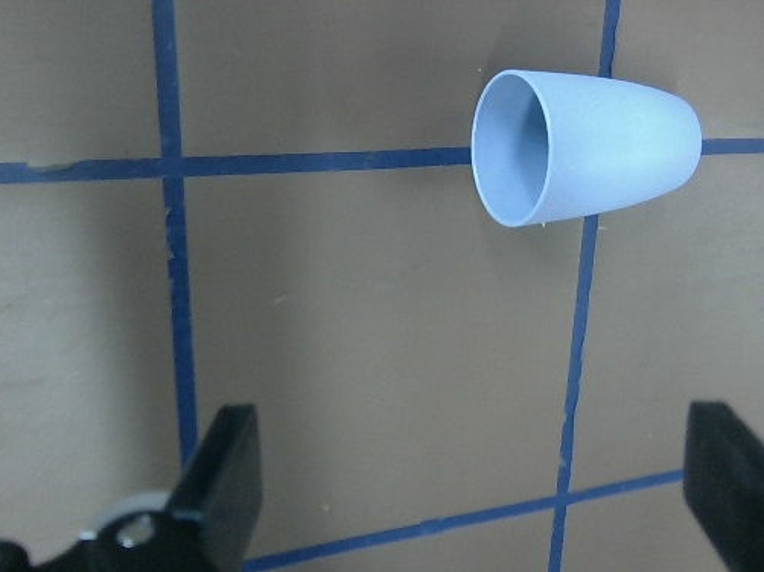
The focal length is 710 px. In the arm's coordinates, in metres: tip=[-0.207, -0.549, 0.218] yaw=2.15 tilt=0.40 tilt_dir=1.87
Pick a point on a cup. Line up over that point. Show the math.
Cup: at (568, 145)
Going straight down, the gripper lands at: (279, 192)
Gap right in the image ≈ 0.123 m
Gap up in the image ≈ 0.027 m
Image right, in the arm's axes = (cos(yaw), sin(yaw)) = (cos(2.15), sin(2.15)) = (-0.547, 0.837)
Image up, in the arm's axes = (-sin(yaw), cos(yaw)) = (-0.837, -0.547)
Move = gap right × image right + gap up × image up = 0.123 × (-0.547, 0.837) + 0.027 × (-0.837, -0.547) = (-0.090, 0.088) m
Target = tip + move = (-0.207, -0.549) + (-0.090, 0.088) = (-0.297, -0.461) m
Distance to move = √((-0.090)² + 0.088²) = 0.126 m
Already lined up (within 0.02 m)? 0.126 ≥ 0.02, so no
